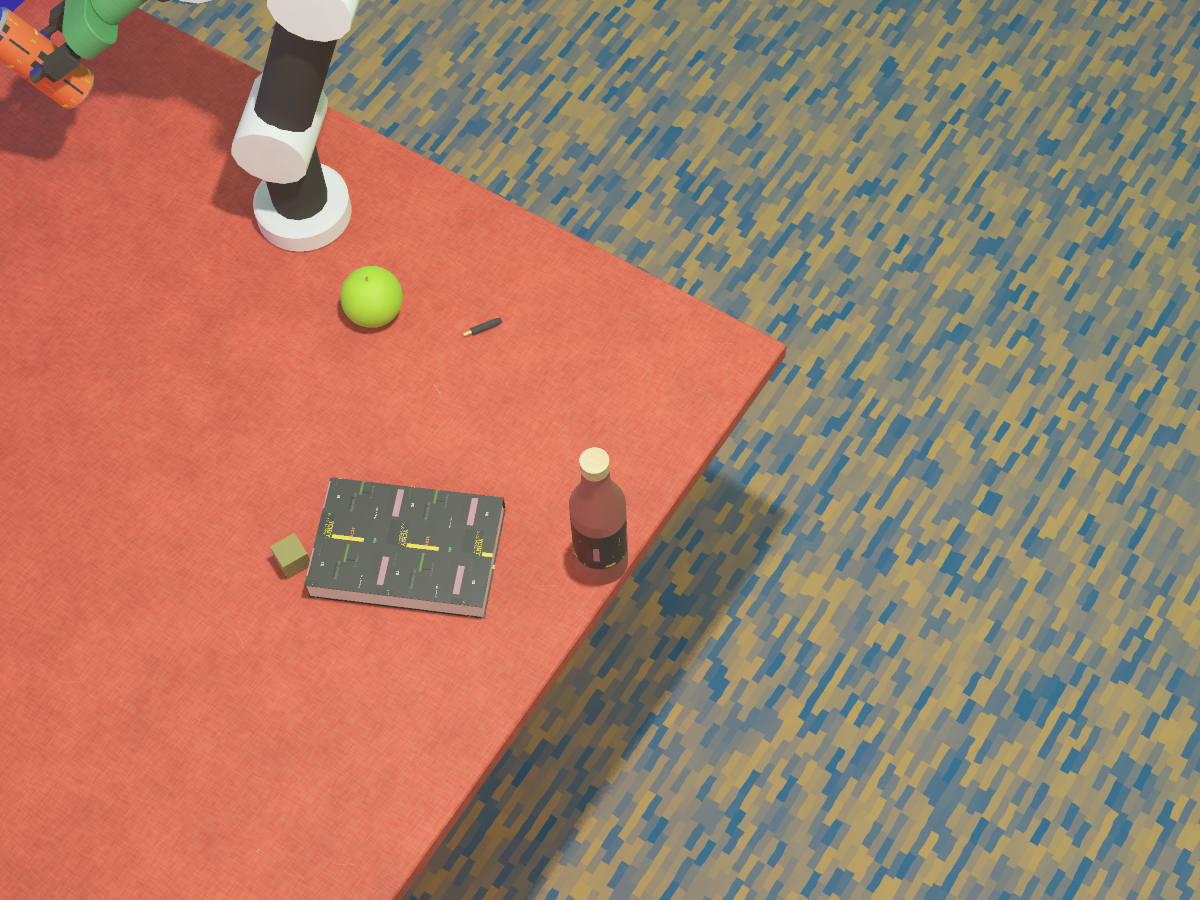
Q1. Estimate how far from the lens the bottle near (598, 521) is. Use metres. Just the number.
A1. 1.9

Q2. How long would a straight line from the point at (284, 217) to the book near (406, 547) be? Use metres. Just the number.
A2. 0.5

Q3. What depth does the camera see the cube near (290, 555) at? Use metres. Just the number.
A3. 2.1

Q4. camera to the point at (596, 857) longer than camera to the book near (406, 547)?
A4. Yes

